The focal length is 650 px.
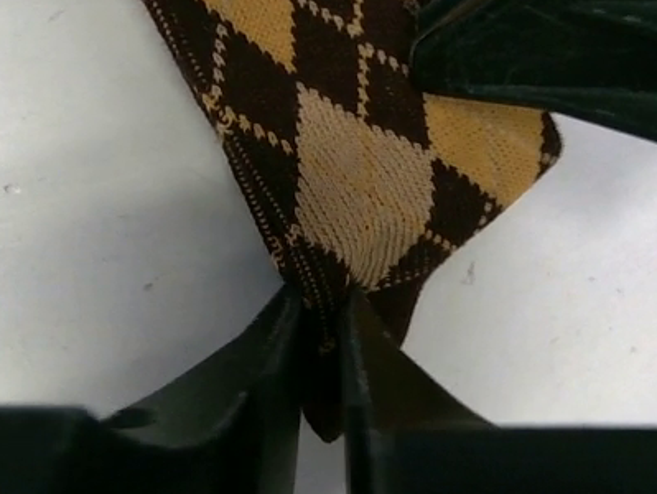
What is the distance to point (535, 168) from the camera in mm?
157

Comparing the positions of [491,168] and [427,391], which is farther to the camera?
[491,168]

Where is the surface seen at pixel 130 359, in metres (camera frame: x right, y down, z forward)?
(-0.043, 0.024, 0.142)

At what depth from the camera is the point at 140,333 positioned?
0.467ft

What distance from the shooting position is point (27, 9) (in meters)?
0.13

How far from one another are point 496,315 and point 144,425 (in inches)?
5.20

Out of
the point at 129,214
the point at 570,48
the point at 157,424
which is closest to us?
the point at 157,424

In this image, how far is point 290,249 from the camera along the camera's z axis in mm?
139

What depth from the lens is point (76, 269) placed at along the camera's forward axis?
0.14 m

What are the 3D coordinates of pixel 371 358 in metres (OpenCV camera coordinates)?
(0.007, 0.017, 0.100)

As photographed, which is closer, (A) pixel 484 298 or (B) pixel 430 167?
(B) pixel 430 167

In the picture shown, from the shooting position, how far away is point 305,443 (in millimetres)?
160

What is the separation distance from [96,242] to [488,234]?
0.343ft

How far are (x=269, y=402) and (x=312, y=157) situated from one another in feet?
0.21

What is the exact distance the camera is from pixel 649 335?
21.3 cm

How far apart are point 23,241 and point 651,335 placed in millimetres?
191

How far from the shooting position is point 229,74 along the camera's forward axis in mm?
135

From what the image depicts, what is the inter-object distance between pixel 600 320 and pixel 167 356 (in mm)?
135

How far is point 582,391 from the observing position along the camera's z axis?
7.88 inches

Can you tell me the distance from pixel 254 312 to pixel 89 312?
0.04 metres

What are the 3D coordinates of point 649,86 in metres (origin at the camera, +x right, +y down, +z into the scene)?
(0.062, -0.031, 0.120)

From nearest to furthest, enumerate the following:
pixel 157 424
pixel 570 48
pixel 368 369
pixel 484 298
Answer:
pixel 157 424 → pixel 368 369 → pixel 570 48 → pixel 484 298

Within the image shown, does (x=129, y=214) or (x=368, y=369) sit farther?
(x=129, y=214)
